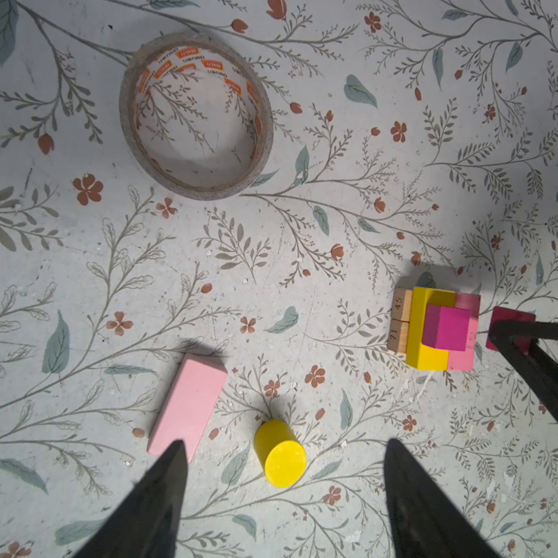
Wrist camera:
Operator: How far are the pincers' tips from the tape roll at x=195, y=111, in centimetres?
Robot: 20.3
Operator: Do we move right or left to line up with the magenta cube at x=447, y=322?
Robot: right
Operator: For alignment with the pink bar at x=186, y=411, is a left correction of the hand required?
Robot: yes
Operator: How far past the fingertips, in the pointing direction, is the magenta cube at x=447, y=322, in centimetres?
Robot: 13.2
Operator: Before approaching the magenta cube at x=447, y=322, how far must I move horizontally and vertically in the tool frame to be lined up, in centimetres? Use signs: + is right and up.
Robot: 12.3, -4.3
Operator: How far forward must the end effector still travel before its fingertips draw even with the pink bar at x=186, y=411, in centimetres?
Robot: 8.5
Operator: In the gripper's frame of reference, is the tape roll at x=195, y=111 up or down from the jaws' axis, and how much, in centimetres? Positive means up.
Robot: 8.8
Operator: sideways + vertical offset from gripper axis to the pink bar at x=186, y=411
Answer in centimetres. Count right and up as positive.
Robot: -6.2, -7.5
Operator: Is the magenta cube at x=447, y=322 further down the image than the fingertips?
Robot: no
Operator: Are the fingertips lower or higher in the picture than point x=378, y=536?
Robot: higher
